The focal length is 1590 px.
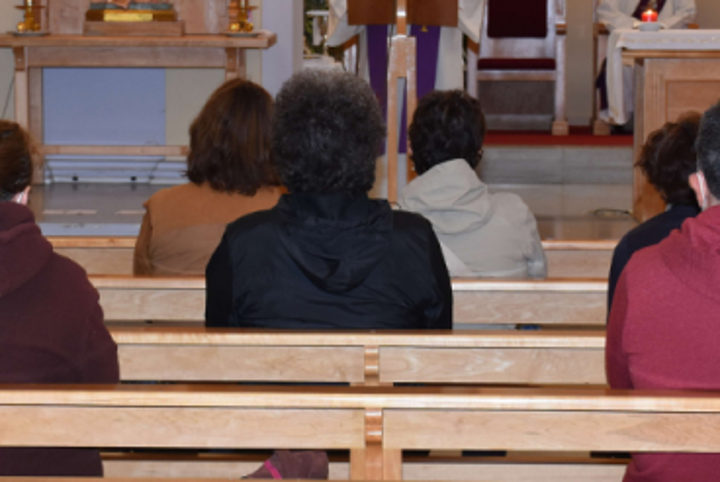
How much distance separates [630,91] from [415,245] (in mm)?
7688

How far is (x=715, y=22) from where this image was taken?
12.1m

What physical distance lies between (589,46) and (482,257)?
808 centimetres

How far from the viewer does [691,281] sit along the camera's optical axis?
2.75 meters

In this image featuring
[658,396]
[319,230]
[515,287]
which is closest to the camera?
[658,396]

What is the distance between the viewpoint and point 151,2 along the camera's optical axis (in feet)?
28.0

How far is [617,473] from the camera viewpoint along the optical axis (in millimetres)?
3442

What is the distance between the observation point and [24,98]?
829cm

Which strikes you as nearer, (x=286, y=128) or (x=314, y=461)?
(x=314, y=461)

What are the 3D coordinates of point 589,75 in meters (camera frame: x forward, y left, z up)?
(12.19, -1.76, 1.27)

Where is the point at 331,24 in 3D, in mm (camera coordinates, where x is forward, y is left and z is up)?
(9170, 165, 1256)

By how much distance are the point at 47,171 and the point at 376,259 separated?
19.1 ft

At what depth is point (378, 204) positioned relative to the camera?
133 inches

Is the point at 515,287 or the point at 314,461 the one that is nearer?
the point at 314,461

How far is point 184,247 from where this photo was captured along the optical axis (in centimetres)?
419

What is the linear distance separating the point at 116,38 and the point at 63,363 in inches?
216

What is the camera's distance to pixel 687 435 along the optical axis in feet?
8.66

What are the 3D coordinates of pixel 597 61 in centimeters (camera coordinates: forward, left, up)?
(1149, -172, 130)

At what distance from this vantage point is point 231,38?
8174 millimetres

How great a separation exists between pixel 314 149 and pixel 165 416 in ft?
2.86

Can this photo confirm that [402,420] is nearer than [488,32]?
Yes

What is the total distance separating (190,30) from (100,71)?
594mm

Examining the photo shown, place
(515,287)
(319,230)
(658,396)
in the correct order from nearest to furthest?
(658,396), (319,230), (515,287)
